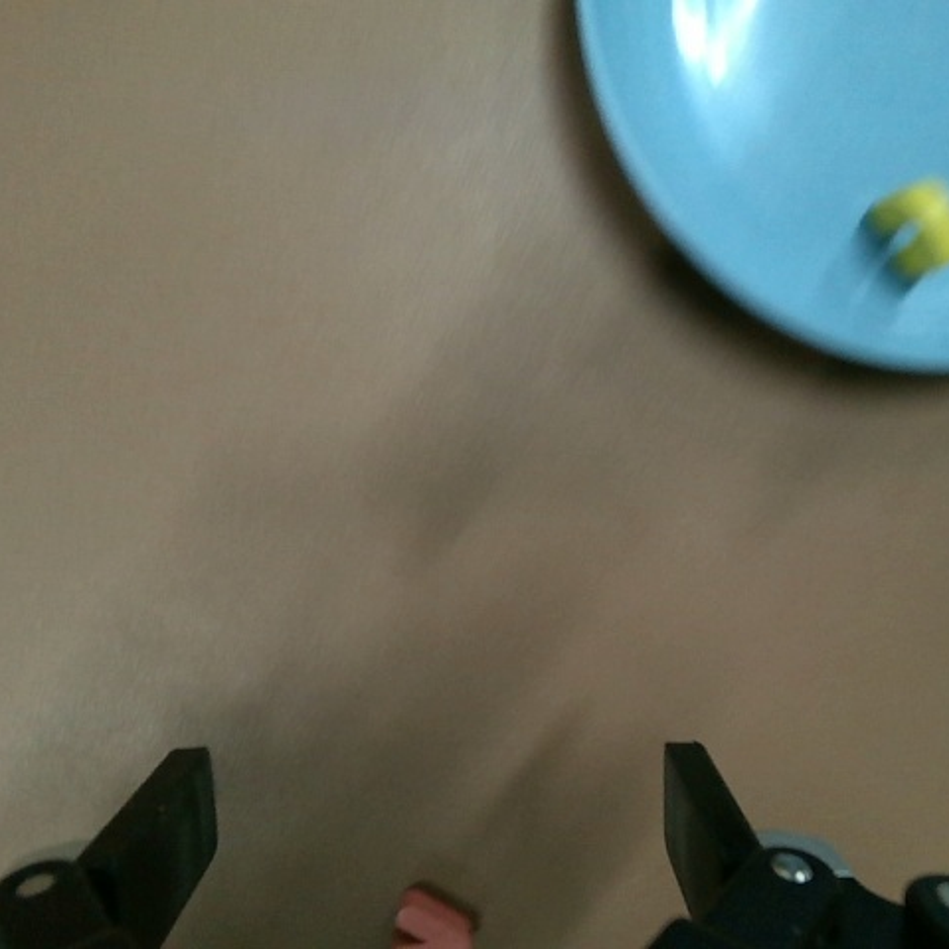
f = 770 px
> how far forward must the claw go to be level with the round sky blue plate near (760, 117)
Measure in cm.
6.2 centimeters.
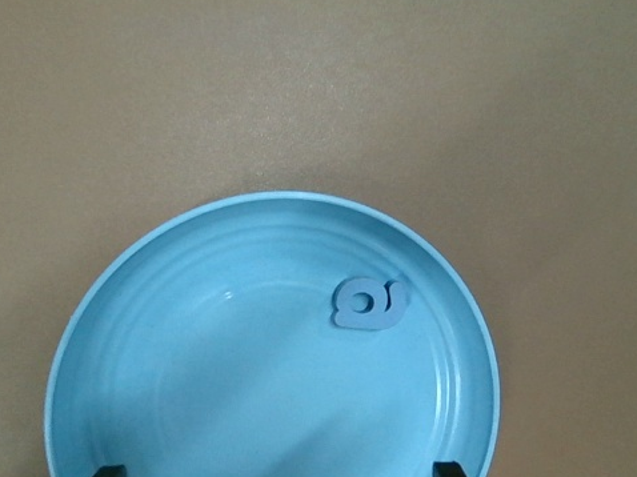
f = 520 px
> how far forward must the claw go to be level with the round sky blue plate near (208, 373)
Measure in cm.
7.6 centimeters.
